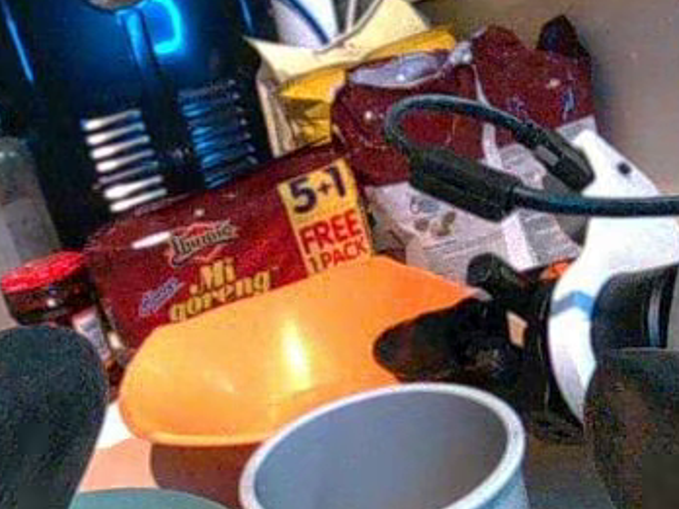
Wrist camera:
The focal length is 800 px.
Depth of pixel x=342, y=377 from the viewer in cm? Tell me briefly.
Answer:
It's roughly 44.9 cm from the lens.
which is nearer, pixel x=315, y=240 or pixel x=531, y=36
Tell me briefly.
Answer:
Pixel x=315, y=240 is closer to the camera.
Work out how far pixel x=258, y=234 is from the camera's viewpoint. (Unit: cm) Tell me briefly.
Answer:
The depth is 49.3 cm.
